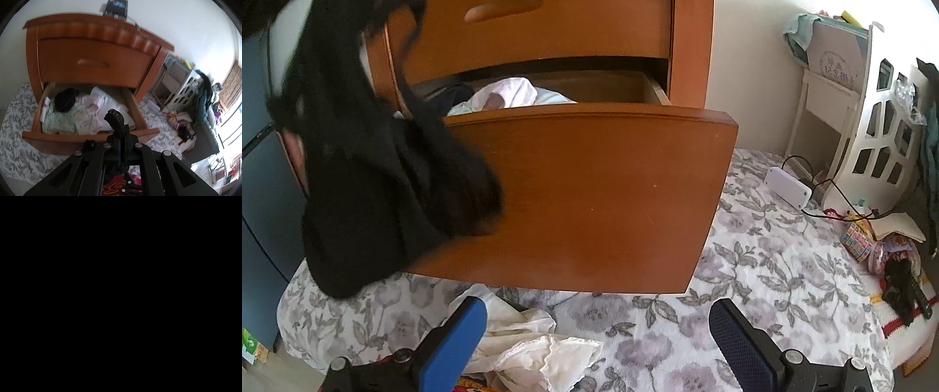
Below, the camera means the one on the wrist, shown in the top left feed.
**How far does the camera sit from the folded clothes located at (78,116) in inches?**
10.1 inches.

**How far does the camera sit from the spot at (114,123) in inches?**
3.9 inches.

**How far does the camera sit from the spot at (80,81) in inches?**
11.3 inches.

